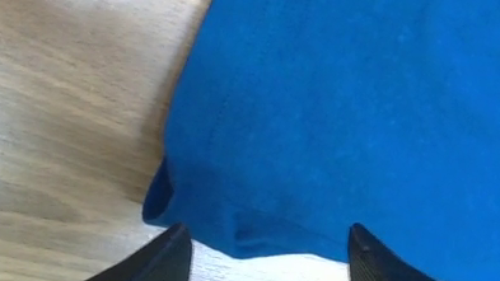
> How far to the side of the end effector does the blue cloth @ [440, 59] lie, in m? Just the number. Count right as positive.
0.070
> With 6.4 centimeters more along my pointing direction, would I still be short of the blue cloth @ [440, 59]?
yes
